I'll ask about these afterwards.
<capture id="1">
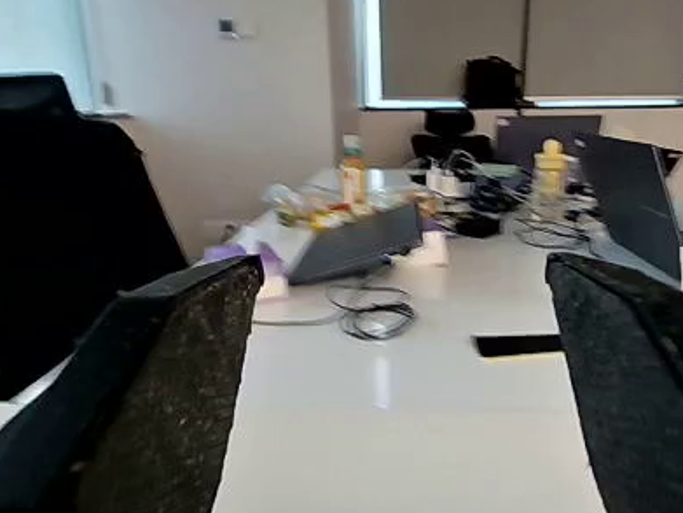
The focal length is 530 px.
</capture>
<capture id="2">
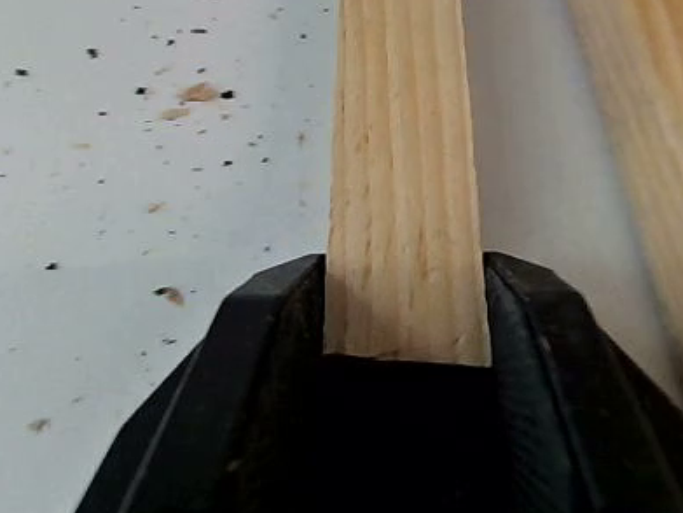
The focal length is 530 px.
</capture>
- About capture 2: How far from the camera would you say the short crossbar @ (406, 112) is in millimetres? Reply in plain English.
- Approximately 101 mm.
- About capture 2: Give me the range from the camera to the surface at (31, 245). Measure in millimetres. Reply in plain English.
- Depth: 104 mm.
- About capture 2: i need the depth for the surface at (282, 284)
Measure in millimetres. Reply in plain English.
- Its depth is about 83 mm.
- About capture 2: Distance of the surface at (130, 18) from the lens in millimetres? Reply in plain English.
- I'd estimate 124 mm.
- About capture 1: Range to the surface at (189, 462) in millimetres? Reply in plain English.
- Depth: 75 mm.
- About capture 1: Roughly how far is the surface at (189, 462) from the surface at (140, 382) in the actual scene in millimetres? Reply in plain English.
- I get 17 mm.
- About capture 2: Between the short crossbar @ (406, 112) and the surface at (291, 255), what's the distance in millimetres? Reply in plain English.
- 35 mm or so.
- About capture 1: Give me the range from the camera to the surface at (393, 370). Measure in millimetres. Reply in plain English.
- It's about 578 mm away.
